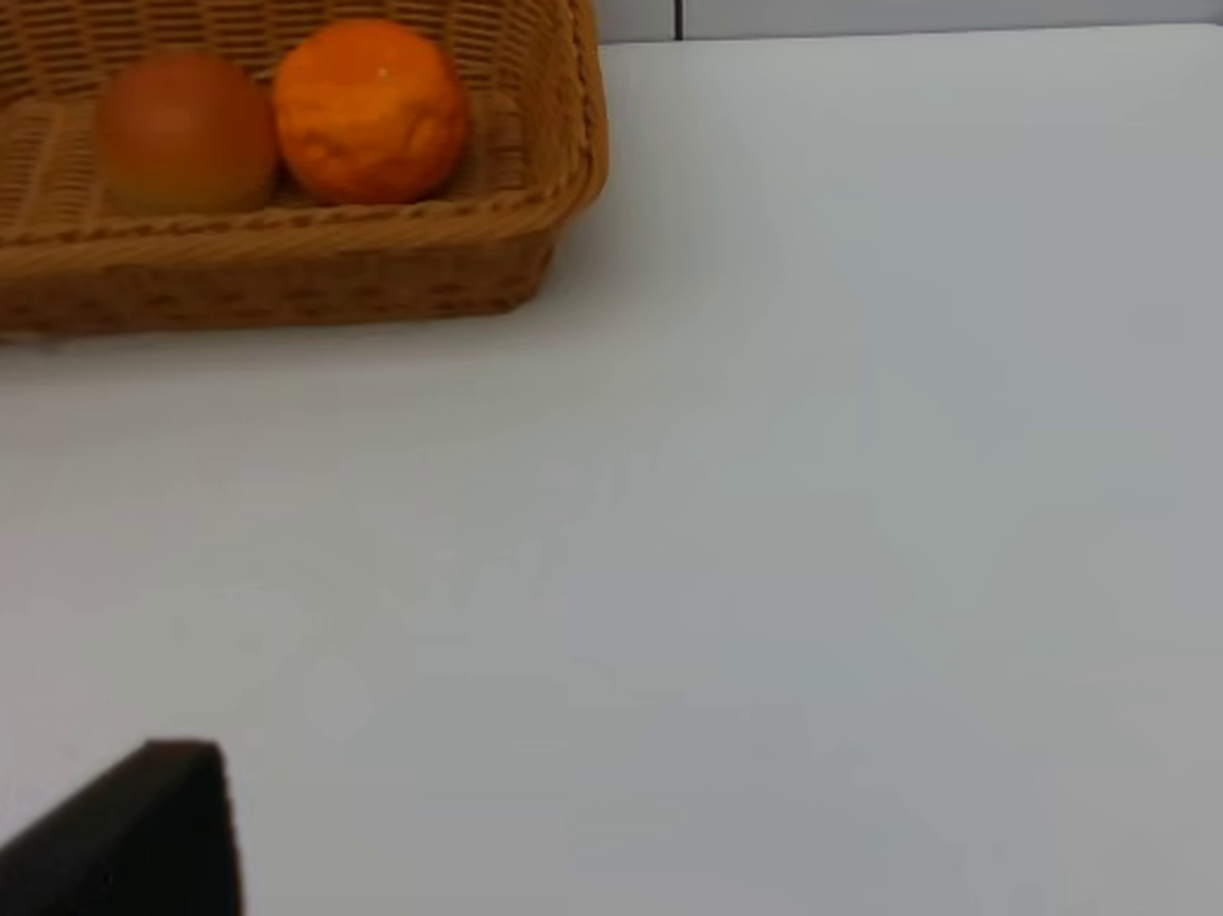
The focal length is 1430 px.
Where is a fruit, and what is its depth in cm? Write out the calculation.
Position in the image: (369, 96)
Edge pixels: (277, 111), (467, 111)
Apparent size = 467 − 277 = 190 px
Real size ≈ 6.8 cm
Distance = focal length × real size / apparent size = 1430 × 6.8 / 190 = 51.2 cm
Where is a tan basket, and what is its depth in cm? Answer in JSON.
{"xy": [58, 262], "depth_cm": 46.2}
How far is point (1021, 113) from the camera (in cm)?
61.4
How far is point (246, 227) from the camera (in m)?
0.47
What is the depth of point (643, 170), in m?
0.59
